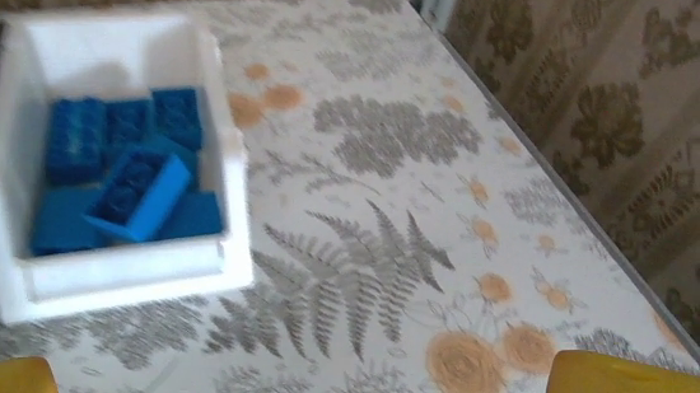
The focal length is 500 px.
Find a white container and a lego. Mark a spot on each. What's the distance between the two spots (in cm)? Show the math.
White container: pixel (107, 55), depth ≈ 32.6 cm
Lego: pixel (147, 182), depth ≈ 25.6 cm
Gap in the image plane ≈ 9.8 cm
Depth gap = 32.6 - 25.6 = 7.0 cm
Distance = sqrt(gap in the image plane^2 + depth gap^2) = sqrt(9.8^2 + 7.0^2) = 12.0 cm
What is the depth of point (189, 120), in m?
0.343
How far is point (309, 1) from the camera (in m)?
0.505
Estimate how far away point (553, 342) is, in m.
0.279
